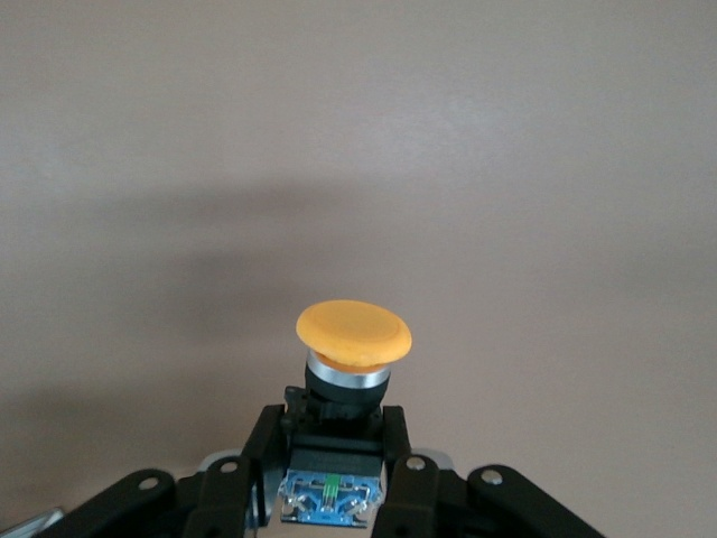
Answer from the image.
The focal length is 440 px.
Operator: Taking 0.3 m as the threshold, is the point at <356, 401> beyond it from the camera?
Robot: nope
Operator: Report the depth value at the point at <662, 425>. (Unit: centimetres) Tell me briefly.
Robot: The distance between the lens and the point at <662, 425> is 48.8 cm.
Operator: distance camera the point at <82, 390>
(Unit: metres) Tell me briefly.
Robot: Looking through the camera, the point at <82, 390> is about 0.458 m away.
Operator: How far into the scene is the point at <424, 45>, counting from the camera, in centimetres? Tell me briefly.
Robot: In this image, the depth of the point at <424, 45> is roughly 38.4 cm.
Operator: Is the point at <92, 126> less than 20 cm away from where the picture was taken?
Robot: nope
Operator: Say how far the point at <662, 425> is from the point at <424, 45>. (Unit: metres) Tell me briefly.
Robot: The point at <424, 45> lies at a distance from the point at <662, 425> of about 0.484 m.
